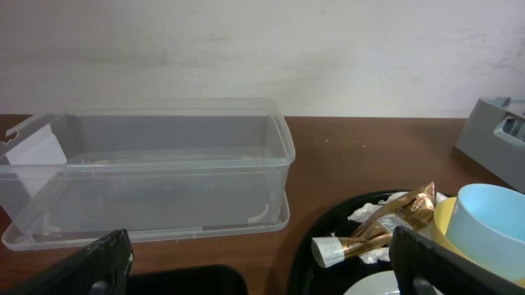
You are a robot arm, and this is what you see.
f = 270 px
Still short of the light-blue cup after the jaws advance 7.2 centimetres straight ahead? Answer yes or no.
Yes

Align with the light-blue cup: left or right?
Right

